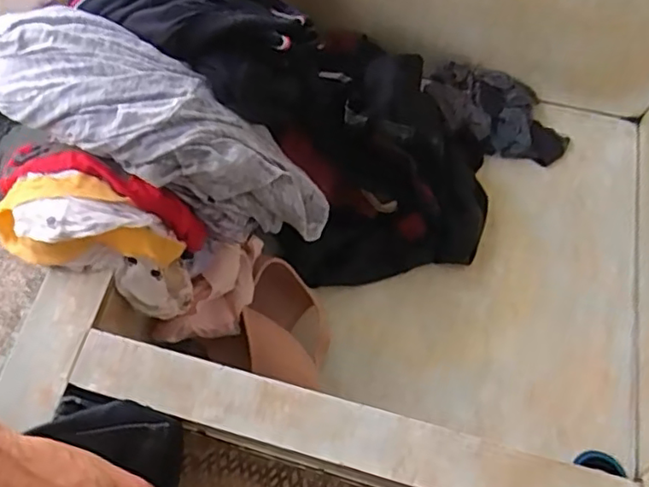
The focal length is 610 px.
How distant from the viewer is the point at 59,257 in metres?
0.399

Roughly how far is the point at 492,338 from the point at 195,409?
1.193ft

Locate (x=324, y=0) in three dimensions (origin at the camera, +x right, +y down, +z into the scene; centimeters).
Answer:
(-0.2, -27.9, 68.7)

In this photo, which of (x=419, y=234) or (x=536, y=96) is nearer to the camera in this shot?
(x=419, y=234)

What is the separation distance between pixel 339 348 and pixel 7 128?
1.394 m

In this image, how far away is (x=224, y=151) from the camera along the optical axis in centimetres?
40.2

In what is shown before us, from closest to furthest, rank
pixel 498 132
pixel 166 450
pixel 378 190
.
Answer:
1. pixel 166 450
2. pixel 378 190
3. pixel 498 132

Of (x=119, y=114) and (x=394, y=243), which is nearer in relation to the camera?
(x=119, y=114)

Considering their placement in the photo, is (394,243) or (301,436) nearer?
(301,436)

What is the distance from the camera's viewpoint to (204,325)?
1.743 feet

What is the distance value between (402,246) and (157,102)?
13.22 inches

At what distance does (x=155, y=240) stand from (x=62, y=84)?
0.124 m

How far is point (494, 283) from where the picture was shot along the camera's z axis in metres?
0.664

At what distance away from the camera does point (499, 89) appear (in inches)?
28.08

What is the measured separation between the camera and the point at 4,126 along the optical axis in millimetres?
1590

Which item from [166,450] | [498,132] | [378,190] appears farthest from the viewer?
[498,132]

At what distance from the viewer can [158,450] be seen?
0.365 m

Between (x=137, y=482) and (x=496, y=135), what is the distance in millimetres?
537

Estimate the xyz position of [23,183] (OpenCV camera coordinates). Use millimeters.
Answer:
(-222, -44, 424)

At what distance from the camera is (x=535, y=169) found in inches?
28.15

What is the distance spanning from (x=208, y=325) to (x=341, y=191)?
0.637 feet

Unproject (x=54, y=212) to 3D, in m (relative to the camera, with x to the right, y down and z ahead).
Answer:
(-0.184, -0.021, 0.395)

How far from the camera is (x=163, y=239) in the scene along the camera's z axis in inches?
16.84
